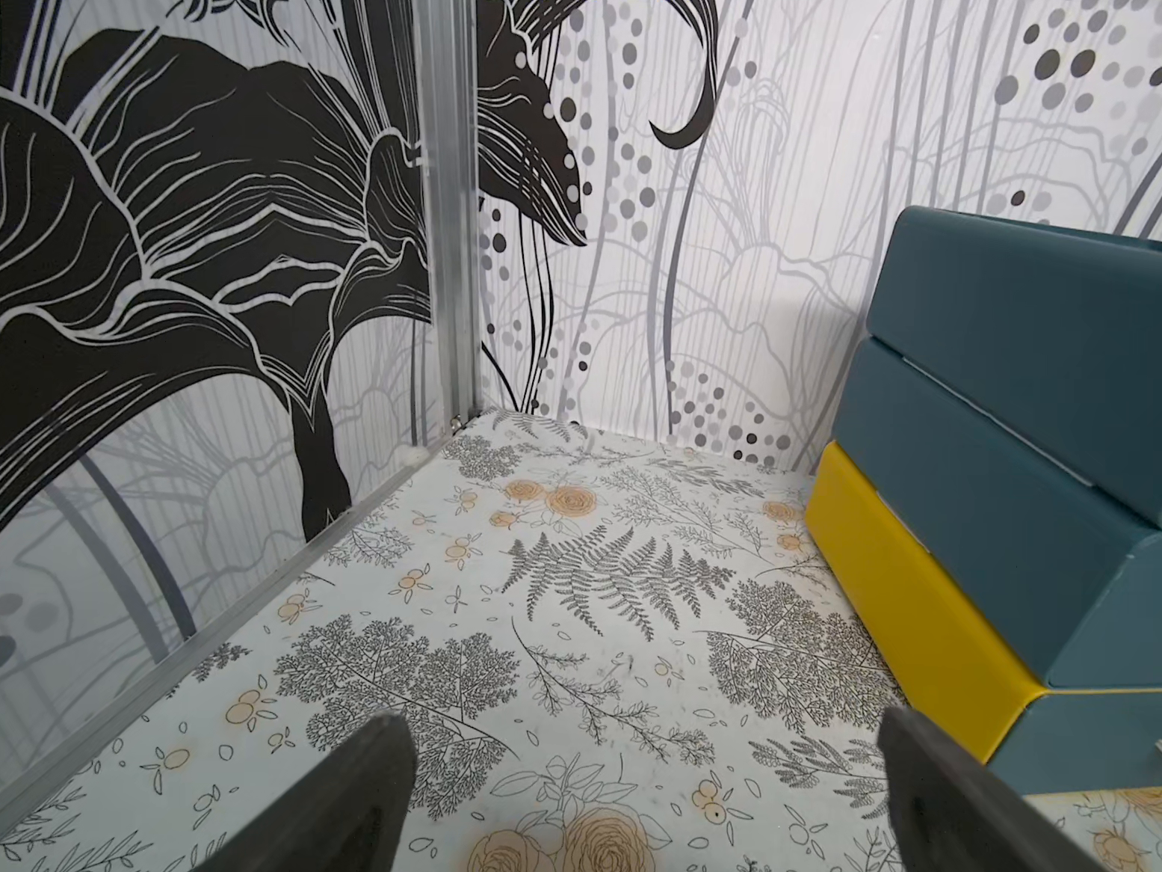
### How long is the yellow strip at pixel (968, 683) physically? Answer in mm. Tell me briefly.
Around 187mm long.

